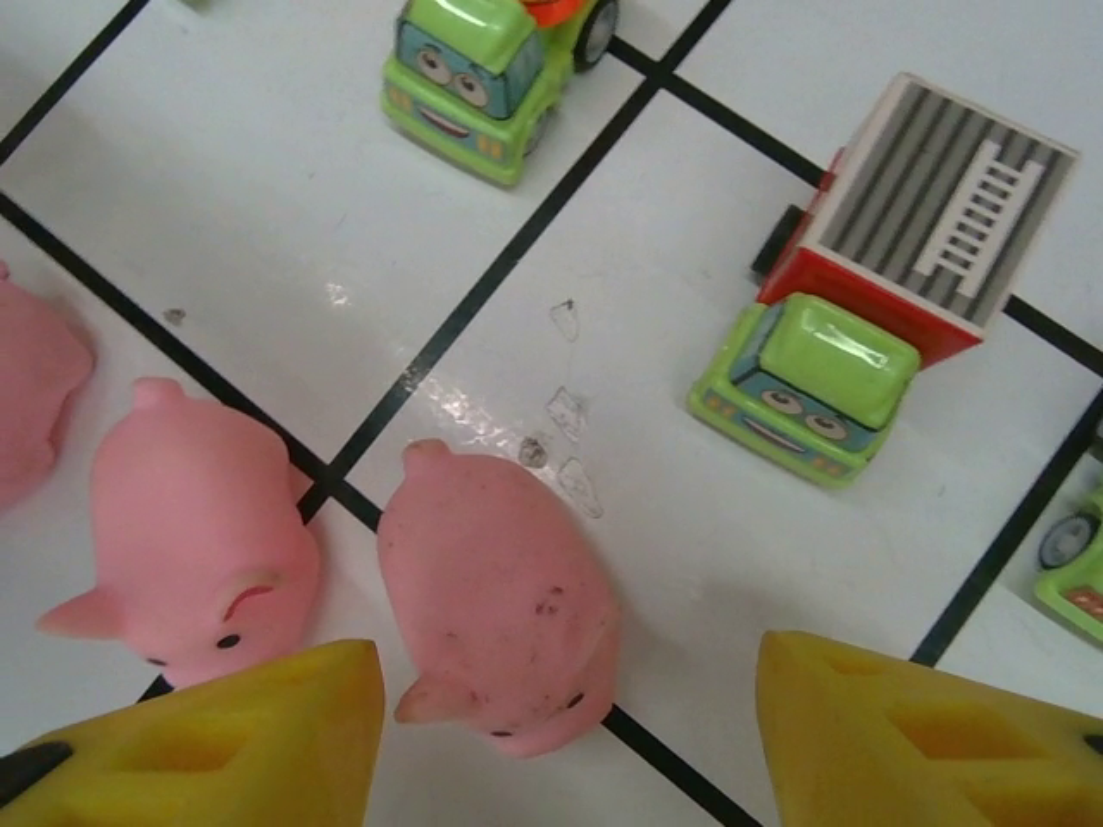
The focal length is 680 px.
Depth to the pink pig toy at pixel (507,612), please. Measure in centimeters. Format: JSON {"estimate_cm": 9.5}
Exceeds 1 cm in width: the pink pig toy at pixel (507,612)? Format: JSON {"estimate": true}
